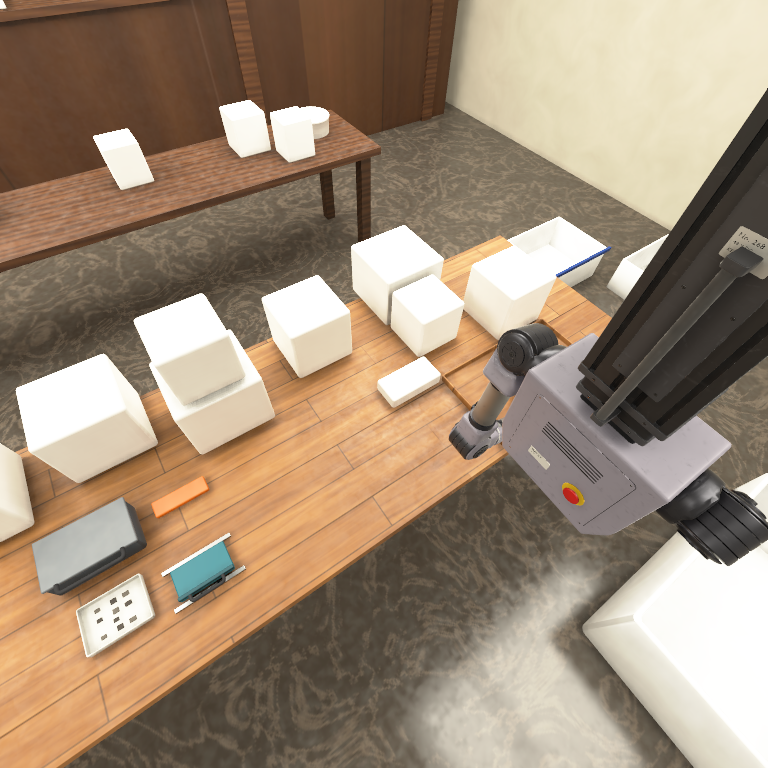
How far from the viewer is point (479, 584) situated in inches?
80.99

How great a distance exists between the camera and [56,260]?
3.380 metres

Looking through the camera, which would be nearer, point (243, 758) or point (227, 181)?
point (243, 758)

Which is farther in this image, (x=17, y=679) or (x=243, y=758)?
(x=243, y=758)

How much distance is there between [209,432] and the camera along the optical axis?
4.688 ft

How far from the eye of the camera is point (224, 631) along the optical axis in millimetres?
1190

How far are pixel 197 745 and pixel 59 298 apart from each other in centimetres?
309.0

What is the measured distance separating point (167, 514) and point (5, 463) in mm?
554

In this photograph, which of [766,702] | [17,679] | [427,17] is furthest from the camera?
[427,17]

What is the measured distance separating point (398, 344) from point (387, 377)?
0.789 ft

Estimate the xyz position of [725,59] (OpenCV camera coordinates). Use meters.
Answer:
(2.502, -2.378, 3.014)

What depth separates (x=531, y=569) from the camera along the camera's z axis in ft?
6.903

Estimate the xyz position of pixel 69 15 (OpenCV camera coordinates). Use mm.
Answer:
(-2176, -2550, 2846)

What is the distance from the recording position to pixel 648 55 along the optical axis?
133.11 inches

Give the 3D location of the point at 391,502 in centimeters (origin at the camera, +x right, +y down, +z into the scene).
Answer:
(2.6, 40.9, 142.1)

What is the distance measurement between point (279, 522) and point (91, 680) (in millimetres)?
618

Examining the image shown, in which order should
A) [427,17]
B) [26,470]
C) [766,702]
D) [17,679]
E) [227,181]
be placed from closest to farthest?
1. [17,679]
2. [26,470]
3. [766,702]
4. [227,181]
5. [427,17]

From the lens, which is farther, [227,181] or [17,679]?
[227,181]

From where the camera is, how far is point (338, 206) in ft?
12.898

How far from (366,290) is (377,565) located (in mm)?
1371

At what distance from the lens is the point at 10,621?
1190 mm

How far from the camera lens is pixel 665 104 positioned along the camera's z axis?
11.270ft

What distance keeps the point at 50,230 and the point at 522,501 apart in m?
2.996
